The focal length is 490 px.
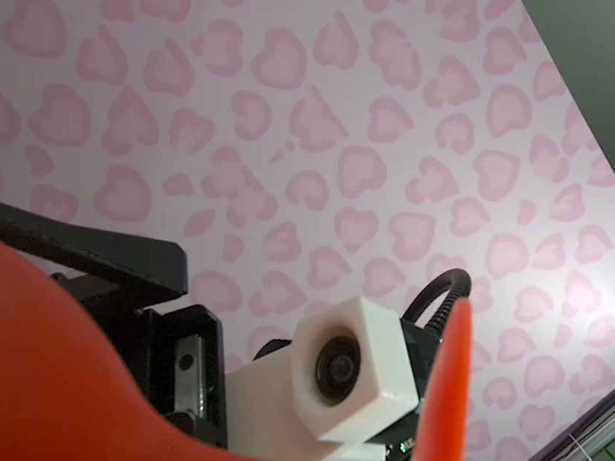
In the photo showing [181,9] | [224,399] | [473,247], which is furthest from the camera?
[473,247]

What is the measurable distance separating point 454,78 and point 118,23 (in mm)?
430

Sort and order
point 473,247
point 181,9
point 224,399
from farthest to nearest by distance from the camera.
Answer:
point 473,247 → point 181,9 → point 224,399

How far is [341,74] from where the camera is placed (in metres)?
0.684

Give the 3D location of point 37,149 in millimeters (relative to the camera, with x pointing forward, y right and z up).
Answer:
(701, -326, 91)

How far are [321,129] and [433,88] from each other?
16.6 cm

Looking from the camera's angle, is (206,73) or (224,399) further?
(206,73)

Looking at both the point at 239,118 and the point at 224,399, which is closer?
the point at 224,399

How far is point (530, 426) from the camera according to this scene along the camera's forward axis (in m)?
0.762

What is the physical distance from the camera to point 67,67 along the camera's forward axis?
0.682m

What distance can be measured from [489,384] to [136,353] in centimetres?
69.1

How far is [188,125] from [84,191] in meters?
0.157

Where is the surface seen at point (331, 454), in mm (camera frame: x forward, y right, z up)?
(155, 8, -67)

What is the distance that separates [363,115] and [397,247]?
18.3 centimetres

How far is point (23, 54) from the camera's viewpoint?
0.679 m

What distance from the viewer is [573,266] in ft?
2.383

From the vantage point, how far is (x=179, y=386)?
189 mm

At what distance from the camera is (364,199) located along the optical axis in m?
0.714

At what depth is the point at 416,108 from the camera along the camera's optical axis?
69.2cm

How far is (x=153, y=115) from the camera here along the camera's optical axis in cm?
69.3

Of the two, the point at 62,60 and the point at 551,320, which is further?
the point at 551,320

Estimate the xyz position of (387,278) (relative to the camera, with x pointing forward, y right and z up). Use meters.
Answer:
(0.734, 0.123, -0.069)

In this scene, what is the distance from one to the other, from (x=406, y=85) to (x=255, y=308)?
1.207 feet
